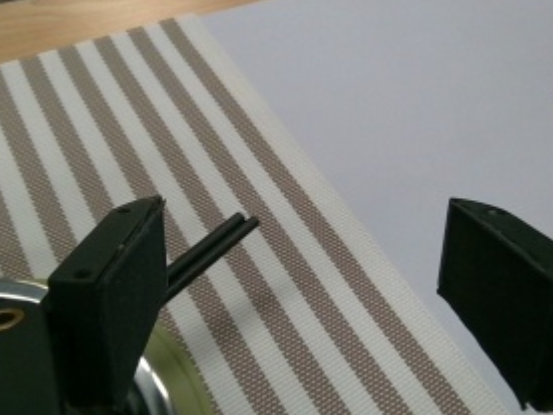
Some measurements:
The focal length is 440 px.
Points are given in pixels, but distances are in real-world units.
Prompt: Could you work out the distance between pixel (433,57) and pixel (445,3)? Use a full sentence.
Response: Pixel (433,57) and pixel (445,3) are 0.07 metres apart.

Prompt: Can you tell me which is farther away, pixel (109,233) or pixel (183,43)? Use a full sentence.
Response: Of pixel (109,233) and pixel (183,43), the one sitting further away is pixel (183,43).

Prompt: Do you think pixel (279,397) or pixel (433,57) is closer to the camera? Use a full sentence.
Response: Of pixel (279,397) and pixel (433,57), the camera is closer to pixel (279,397).

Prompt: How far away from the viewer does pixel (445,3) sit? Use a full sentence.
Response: In camera coordinates, pixel (445,3) has a depth of 0.34 metres.

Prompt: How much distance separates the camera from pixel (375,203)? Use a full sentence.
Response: In camera coordinates, pixel (375,203) has a depth of 0.24 metres.

